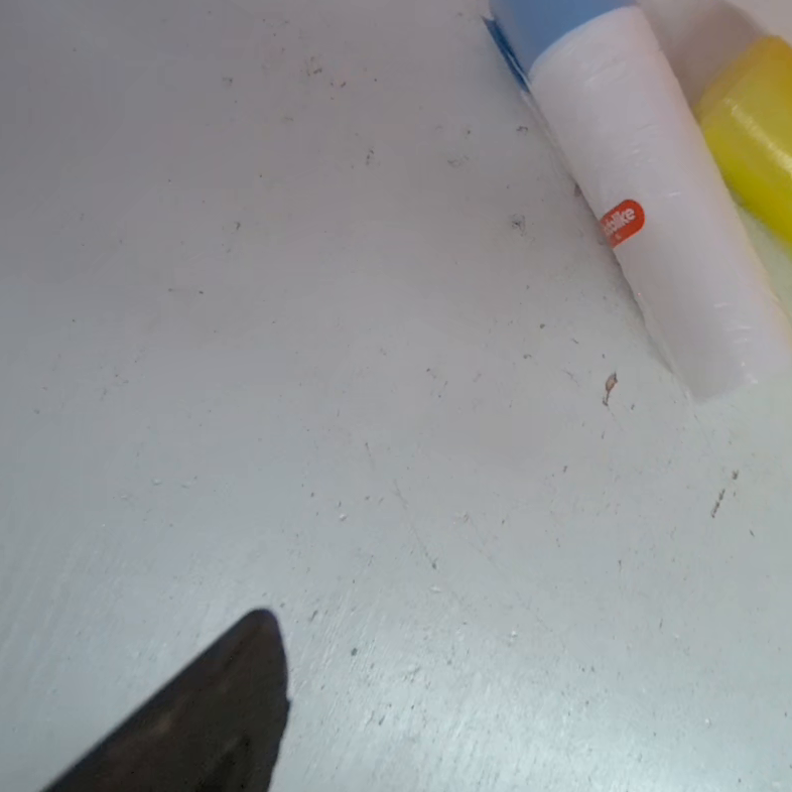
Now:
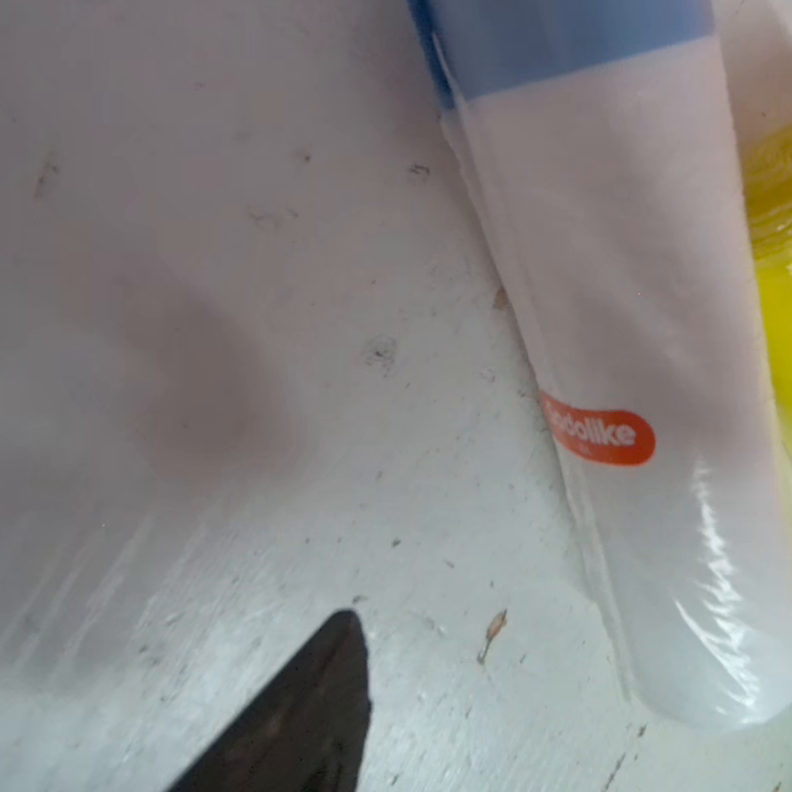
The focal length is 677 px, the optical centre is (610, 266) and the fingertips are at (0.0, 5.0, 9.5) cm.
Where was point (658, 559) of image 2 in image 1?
[668, 285]
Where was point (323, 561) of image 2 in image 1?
[503, 334]
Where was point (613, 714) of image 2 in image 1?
[709, 458]
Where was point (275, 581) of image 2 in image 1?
[481, 343]
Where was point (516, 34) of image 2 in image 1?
[535, 40]
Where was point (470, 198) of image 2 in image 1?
[549, 137]
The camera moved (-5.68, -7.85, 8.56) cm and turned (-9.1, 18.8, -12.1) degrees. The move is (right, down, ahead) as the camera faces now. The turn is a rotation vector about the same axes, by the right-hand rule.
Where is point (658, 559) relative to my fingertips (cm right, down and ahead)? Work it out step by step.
Match in image 1: (668, 285)
Lens distortion: small
With the camera's turn undone = (668, 285) rotated by (9.1, -18.8, 12.1) degrees = (449, 164)
Disparity in y = 164 - 559 = -395 px
Pixels from centre = 164 - 266 = -102 px
Depth = (focal length · move down - pixels from centre · move ahead) / disparity = (677 · (-7.85) - (-102) · 8.56) / (-395) = (-5314.45 - (-873.12)) / (-395) = -4441.33 / (-395) = 11.2 cm
Right of the camera ≈ 0.8 cm
Down from the camera ≈ 4.5 cm
From the fingertips = (right, down, depth) - fingertips = (0.8, 4.5, 11.2) - (0.0, 5.0, 9.5) = (0.8, -0.5, 1.7) cm
Is that point where the fingertips would close? no
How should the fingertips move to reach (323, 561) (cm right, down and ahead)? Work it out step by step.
Match in image 1: (503, 334)
Lens distortion: small
With the camera's turn undone = (503, 334) rotated by (9.1, -18.8, 12.1) degrees = (253, 175)
Disparity in y = 175 - 561 = -386 px
Pixels from centre = 175 - 266 = -91 px
Depth = (focal length · move down - pixels from centre · move ahead) / disparity = (677 · (-7.85) - (-91) · 8.56) / (-386) = (-5314.45 - (-778.96)) / (-386) = -4535.49 / (-386) = 11.7 cm
Right of the camera ≈ -5.0 cm
Down from the camera ≈ 4.8 cm
From the fingertips = (right, down, depth) - fingertips = (-5.0, 4.8, 11.7) - (0.0, 5.0, 9.5) = (-5.0, -0.2, 2.2) cm
Is that point where the fingertips would close? no
